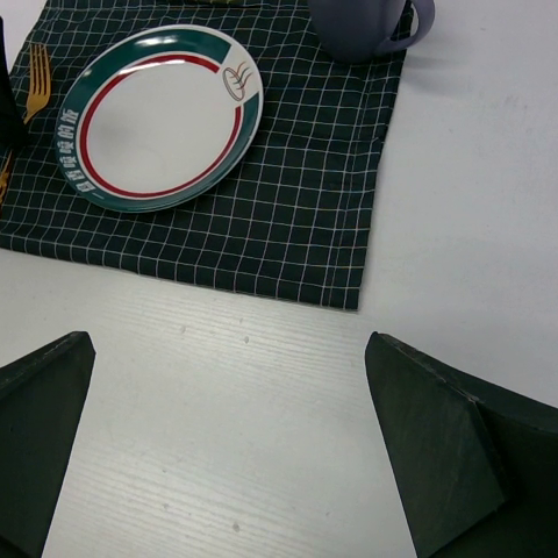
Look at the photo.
Hey, quick one: is the dark checked cloth at <280, 231> or the plate at <158, 119> farther from the gripper's fingertips?

The plate.

For the purple mug at <355, 29>, the stationary target, which direction must the plate at <158, 119> be moved horizontally in the image?

Right.

To land on the dark checked cloth at <280, 231>, should the purple mug at <355, 29> move up or down on screen?

Down.

